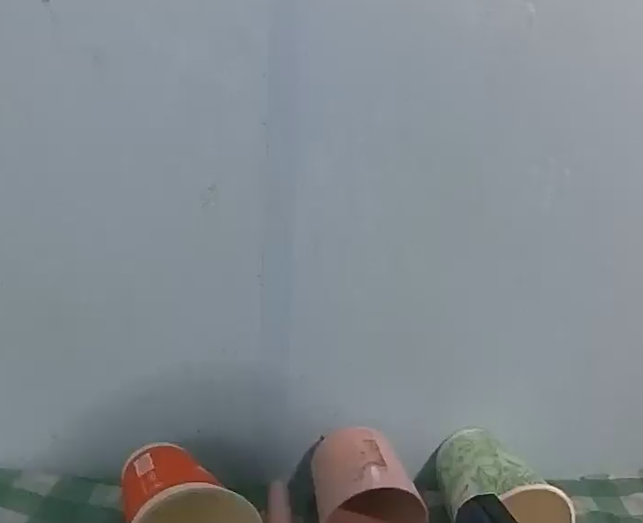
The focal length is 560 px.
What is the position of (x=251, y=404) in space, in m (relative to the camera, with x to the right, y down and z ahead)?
(-0.054, 0.113, 0.430)

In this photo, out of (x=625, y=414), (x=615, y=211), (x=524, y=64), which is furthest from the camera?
(x=625, y=414)

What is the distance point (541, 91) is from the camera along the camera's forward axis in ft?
1.32

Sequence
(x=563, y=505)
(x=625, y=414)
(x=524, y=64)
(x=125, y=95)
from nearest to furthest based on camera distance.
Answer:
(x=563, y=505)
(x=125, y=95)
(x=524, y=64)
(x=625, y=414)

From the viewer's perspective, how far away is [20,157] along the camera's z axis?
1.210 feet

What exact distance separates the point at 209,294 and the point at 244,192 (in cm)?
8.0

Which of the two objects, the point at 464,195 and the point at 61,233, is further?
the point at 464,195

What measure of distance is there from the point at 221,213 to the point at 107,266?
95 millimetres

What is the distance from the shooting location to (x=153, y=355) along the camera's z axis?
0.41 m

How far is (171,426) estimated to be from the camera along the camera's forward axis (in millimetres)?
425

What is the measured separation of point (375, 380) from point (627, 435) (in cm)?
28.2

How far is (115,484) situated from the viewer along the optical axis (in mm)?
414

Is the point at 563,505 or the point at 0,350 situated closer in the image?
the point at 563,505

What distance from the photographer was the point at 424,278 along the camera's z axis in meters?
0.42

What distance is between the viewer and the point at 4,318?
0.39 meters

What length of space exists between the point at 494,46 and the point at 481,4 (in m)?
0.03

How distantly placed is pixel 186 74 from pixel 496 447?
1.183ft

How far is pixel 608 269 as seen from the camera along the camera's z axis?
442 millimetres

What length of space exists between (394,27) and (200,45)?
0.14 metres

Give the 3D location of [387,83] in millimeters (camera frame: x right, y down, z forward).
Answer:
(51, -128, 391)

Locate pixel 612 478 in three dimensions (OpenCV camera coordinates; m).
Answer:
(0.307, 0.204, 0.484)

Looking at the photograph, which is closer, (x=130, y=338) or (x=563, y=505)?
(x=563, y=505)

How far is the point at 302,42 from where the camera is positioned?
1.240ft
